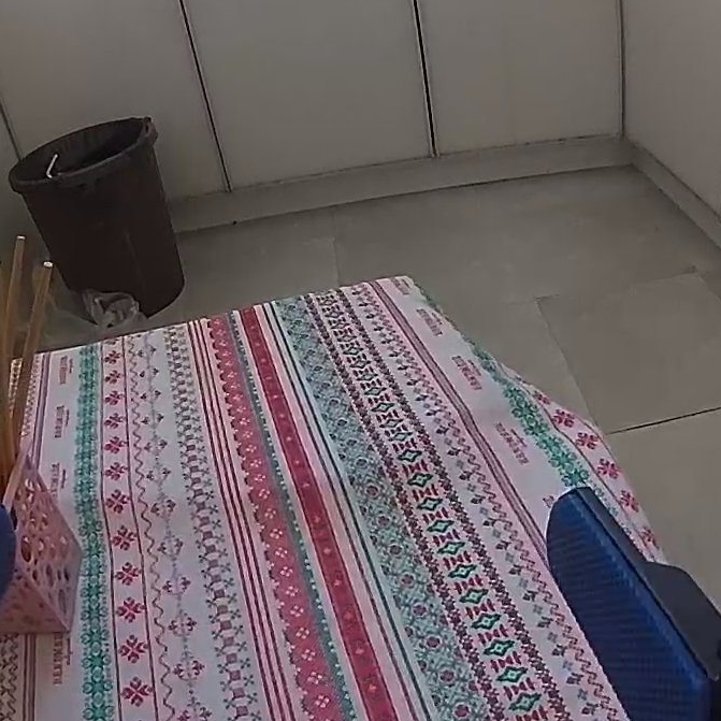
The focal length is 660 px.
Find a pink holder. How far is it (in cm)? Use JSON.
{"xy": [40, 575], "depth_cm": 34.2}
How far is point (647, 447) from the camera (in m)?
0.69
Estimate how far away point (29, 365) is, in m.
0.33
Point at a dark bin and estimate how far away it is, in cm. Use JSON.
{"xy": [101, 208], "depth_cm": 99.7}
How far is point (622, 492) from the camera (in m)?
0.36
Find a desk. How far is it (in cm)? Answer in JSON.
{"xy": [293, 575], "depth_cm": 37.0}
